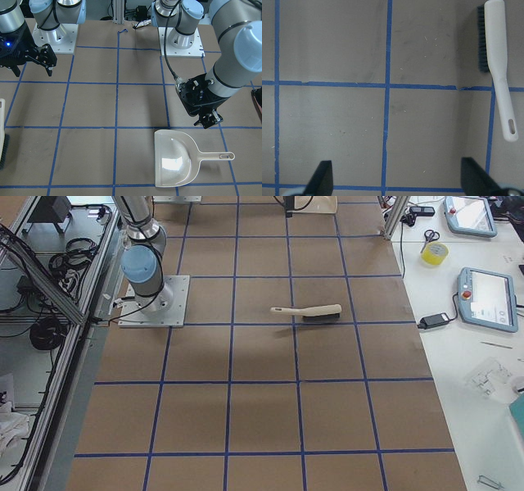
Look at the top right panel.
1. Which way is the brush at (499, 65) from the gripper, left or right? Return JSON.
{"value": "right"}
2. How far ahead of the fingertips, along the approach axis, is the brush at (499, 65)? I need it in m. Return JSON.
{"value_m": 0.261}
